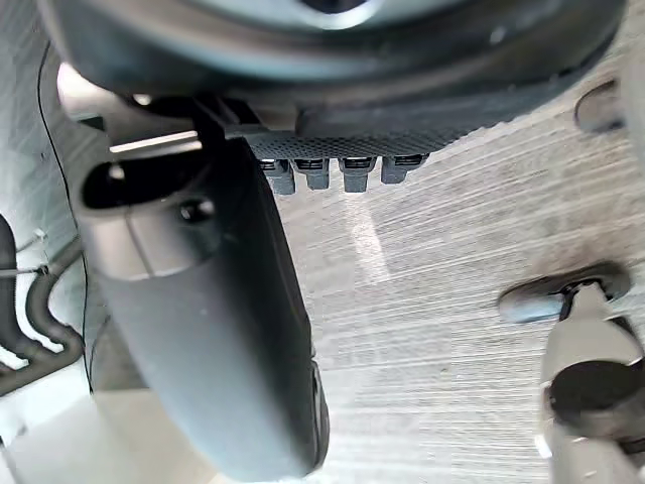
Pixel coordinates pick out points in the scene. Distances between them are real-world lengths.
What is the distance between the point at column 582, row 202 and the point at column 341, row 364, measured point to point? 65.4cm
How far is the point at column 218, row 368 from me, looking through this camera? 6.0cm
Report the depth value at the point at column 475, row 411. 70.8cm
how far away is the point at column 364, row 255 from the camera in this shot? 73.6cm
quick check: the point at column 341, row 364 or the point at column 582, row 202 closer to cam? the point at column 582, row 202
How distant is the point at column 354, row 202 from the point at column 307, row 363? 64.9cm
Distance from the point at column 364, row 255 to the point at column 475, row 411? 44.6cm
